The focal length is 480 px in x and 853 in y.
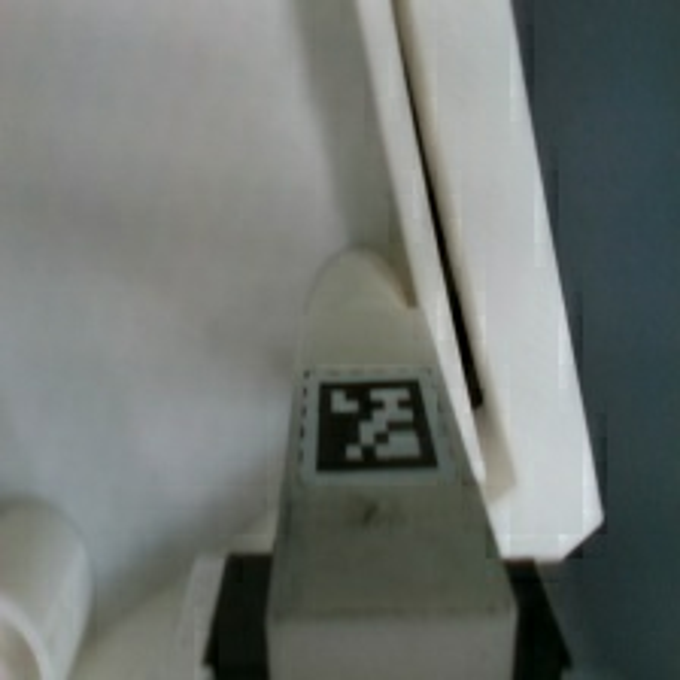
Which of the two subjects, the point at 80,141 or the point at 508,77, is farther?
the point at 80,141

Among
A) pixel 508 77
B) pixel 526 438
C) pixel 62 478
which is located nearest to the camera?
pixel 508 77

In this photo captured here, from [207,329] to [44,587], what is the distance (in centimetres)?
6.2

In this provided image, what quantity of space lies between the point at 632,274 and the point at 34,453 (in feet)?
0.632

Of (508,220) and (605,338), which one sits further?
(605,338)

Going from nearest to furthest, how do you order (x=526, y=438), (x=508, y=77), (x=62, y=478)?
(x=508, y=77) < (x=526, y=438) < (x=62, y=478)

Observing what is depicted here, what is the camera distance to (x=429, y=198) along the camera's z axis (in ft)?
0.398

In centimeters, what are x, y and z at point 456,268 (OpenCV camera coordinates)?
(2.9, -1.0, 12.4)

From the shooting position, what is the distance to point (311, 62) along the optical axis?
134mm

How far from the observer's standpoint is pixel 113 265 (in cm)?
14.2

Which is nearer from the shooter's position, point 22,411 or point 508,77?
point 508,77

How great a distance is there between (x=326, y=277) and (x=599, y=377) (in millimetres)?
95

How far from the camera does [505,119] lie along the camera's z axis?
0.114 metres

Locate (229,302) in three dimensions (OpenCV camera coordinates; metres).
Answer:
(-0.035, -0.006, 0.146)

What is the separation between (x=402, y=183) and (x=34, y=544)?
124 millimetres

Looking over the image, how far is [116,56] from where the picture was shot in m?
0.130

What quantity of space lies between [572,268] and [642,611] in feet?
0.283

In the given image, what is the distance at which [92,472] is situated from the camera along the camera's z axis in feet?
0.505

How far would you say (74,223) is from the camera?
13.8 centimetres

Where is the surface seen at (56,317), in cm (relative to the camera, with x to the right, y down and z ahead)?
(-8.6, -0.3, 14.3)

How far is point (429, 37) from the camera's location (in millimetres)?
110

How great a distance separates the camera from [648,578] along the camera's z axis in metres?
0.179

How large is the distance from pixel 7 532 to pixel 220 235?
82mm
